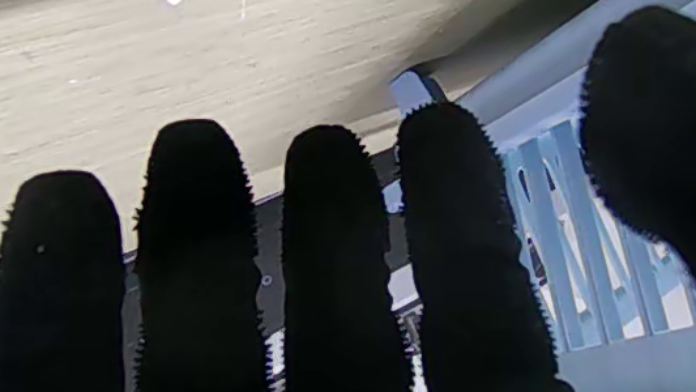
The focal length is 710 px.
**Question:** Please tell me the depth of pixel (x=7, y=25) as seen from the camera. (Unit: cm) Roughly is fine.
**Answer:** It's about 17 cm away.

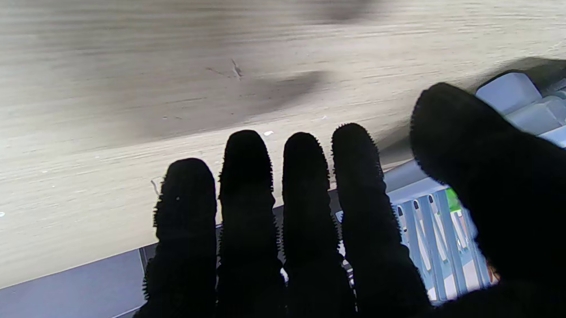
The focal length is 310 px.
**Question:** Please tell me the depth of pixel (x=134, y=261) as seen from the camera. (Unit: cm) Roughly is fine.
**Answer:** It's about 53 cm away.

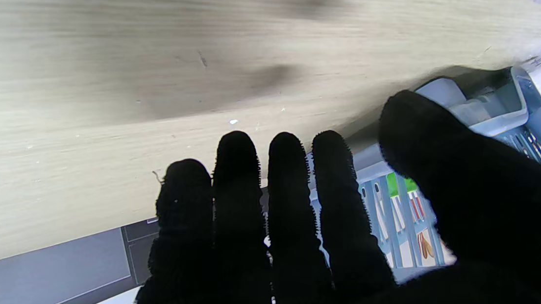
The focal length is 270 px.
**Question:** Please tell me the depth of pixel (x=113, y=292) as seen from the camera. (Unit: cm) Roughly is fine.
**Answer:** It's about 49 cm away.

